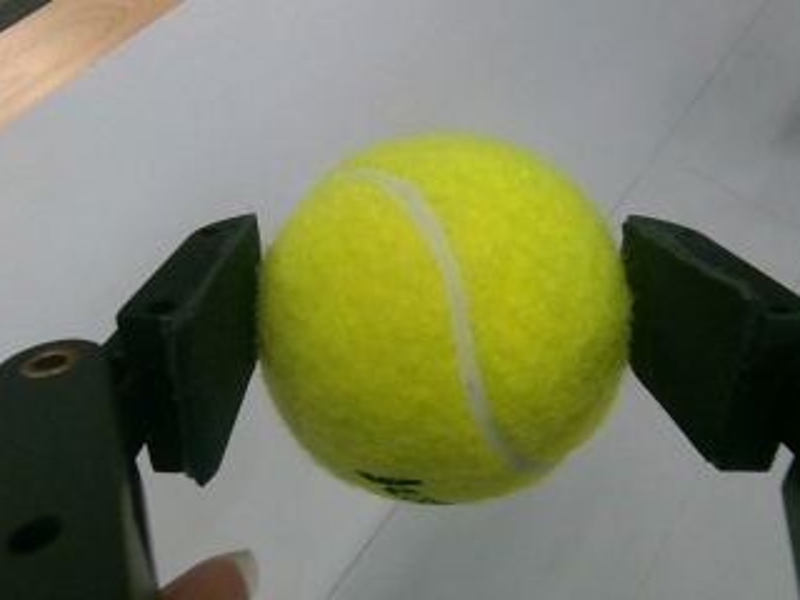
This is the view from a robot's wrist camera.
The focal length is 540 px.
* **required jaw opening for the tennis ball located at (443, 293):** 5.4 cm.
